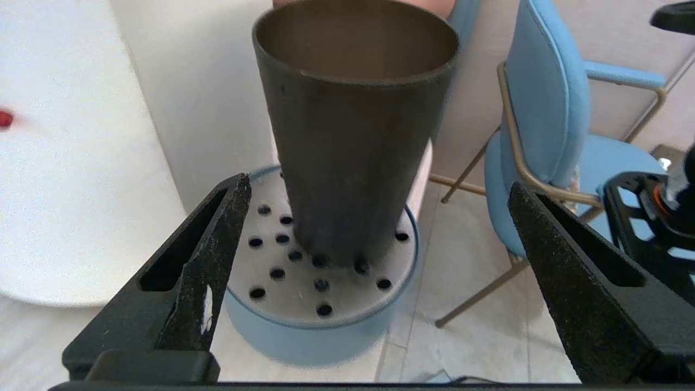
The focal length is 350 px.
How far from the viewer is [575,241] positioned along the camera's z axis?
10.5 centimetres

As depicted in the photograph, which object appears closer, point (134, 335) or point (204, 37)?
point (134, 335)

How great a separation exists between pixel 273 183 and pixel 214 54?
99 mm

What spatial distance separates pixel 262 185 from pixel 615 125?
1.306 m

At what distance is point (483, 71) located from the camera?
1.083 meters

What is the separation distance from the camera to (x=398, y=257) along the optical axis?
0.208 m

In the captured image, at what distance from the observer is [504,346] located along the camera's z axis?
100.3 centimetres

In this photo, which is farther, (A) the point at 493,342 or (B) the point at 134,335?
(A) the point at 493,342

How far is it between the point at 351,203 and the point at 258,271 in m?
0.071

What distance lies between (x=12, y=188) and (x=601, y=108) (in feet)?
4.510

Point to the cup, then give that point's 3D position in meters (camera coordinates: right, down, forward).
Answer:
(353,136), at (0.002, -0.023, 0.129)

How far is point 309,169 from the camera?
0.492ft

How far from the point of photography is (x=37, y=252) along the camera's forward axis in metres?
0.170

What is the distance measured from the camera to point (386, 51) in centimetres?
17.3

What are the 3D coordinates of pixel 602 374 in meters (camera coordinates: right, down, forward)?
(0.060, 0.041, 0.082)

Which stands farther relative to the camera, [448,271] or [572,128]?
[448,271]

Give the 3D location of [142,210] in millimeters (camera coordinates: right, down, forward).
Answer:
(-97, 5, 165)

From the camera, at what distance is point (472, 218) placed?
1333 mm

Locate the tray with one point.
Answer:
[303, 325]
